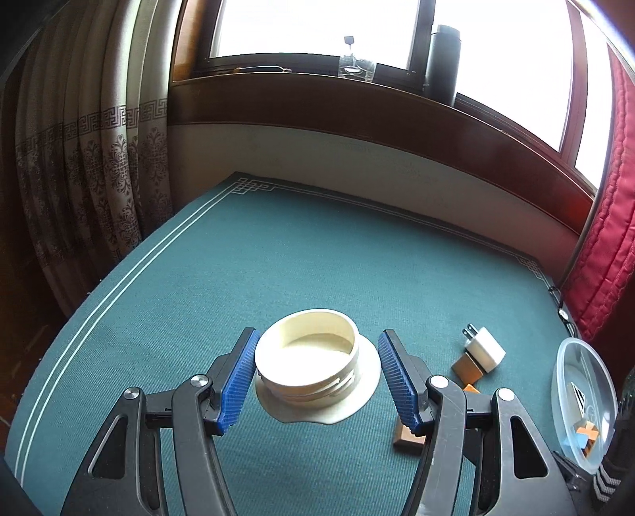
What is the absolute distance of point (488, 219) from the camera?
0.427m

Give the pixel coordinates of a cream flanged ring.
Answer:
[313,367]

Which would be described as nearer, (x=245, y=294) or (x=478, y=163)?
(x=245, y=294)

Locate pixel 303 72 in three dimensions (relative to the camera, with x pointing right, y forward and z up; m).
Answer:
(-0.027, 0.373, 0.395)

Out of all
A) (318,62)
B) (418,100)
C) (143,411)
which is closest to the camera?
(143,411)

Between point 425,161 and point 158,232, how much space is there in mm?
468

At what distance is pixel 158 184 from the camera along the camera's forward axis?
1.566ft

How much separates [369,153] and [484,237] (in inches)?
12.22

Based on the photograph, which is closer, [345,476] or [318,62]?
[345,476]

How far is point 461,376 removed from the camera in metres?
0.193

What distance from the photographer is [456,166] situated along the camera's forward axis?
1.251ft

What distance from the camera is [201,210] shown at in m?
0.353

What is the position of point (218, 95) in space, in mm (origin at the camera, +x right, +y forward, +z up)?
(-204, 380, 357)

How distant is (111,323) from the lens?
179 mm

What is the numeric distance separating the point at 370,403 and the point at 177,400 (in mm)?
158

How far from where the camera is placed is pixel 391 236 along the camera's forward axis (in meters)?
0.376

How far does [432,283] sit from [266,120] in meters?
0.412

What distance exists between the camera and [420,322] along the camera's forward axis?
248mm
